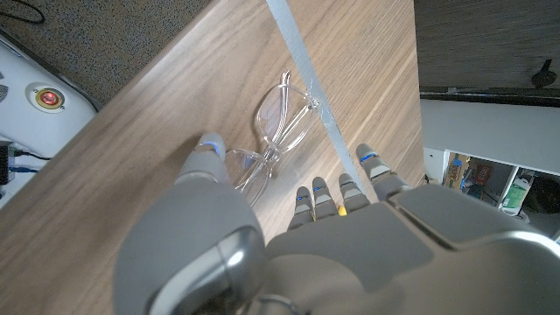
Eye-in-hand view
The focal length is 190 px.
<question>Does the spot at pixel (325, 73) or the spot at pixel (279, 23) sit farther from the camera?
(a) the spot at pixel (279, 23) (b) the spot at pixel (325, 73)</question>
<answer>(b) the spot at pixel (325, 73)</answer>
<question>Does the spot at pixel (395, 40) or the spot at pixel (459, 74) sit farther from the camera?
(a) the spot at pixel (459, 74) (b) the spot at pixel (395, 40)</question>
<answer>(a) the spot at pixel (459, 74)</answer>
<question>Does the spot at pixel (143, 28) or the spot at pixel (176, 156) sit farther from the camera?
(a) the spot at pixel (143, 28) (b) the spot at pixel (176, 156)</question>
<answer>(a) the spot at pixel (143, 28)</answer>
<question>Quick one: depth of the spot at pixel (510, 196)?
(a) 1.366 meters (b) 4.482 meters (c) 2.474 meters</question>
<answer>(a) 1.366 meters</answer>
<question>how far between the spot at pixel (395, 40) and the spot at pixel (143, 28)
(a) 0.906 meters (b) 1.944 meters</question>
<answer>(a) 0.906 meters</answer>
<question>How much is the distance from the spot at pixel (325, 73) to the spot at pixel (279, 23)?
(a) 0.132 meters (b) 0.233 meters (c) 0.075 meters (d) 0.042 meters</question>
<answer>(c) 0.075 meters</answer>
